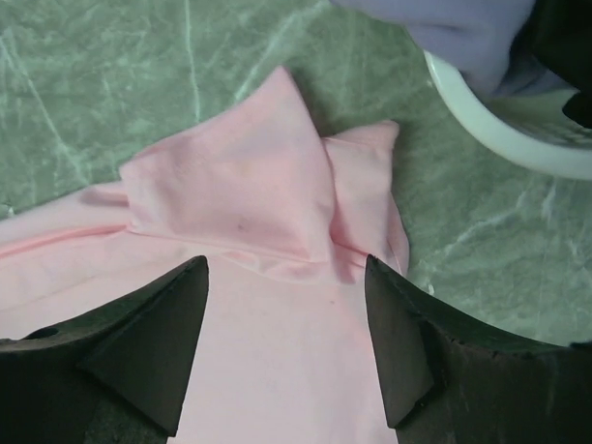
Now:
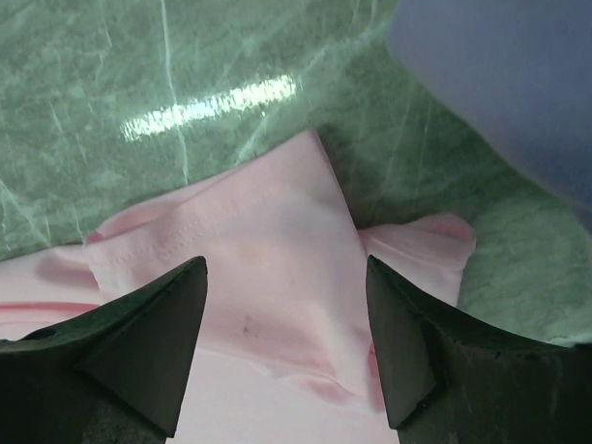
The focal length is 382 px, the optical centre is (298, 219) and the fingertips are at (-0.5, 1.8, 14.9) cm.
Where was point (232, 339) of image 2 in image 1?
[229, 234]
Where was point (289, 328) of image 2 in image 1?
[273, 223]
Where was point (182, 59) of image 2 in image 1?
[198, 32]
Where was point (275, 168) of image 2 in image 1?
[261, 101]
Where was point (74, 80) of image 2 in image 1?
[122, 53]
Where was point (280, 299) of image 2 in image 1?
[266, 201]
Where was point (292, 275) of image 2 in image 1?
[274, 178]
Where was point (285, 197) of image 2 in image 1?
[268, 120]
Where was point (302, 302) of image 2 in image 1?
[283, 202]
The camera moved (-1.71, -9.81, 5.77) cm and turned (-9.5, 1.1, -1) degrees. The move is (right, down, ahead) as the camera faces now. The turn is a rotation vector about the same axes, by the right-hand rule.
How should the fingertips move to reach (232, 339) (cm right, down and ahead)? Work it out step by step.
In image 1: (229, 234)
Lens distortion: small
Without the rotation = (229, 234) rotated by (9.5, -1.1, 1) degrees = (221, 169)
Disparity in y = 169 - 339 = -170 px
Pixels from centre = 169 - 219 = -50 px
Depth = (focal length * move down - pixels from centre * move ahead) / disparity = (382 * (-9.81) - (-50) * 5.77) / (-170) = (-3747.42 - (-288.5)) / (-170) = -3458.92 / (-170) = 20.3 cm
Right of the camera = (x - centre x) * depth / focal length = (232 - 298) * 20.3 / 382 = -3.5 cm
Down from the camera = (y - centre y) * depth / focal length = (339 - 219) * 20.3 / 382 = 6.4 cm
Offset = (right, down, depth) - fingertips = (-3.5, 6.4, 20.3) - (-0.5, 1.8, 14.9) = (-3.0, 4.6, 5.4) cm
Between the fingers? no
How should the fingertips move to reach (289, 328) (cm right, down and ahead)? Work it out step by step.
In image 1: (273, 223)
Lens distortion: small
Without the rotation = (273, 223) rotated by (9.5, -1.1, 1) degrees = (266, 159)
Disparity in y = 159 - 328 = -169 px
Pixels from centre = 159 - 219 = -60 px
Depth = (focal length * move down - pixels from centre * move ahead) / disparity = (382 * (-9.81) - (-60) * 5.77) / (-169) = (-3747.42 - (-346.2)) / (-169) = -3401.22 / (-169) = 20.1 cm
Right of the camera = (x - centre x) * depth / focal length = (289 - 298) * 20.1 / 382 = -0.5 cm
Down from the camera = (y - centre y) * depth / focal length = (328 - 219) * 20.1 / 382 = 5.7 cm
Offset = (right, down, depth) - fingertips = (-0.5, 5.7, 20.1) - (-0.5, 1.8, 14.9) = (0.0, 3.9, 5.2) cm
Between the fingers? no
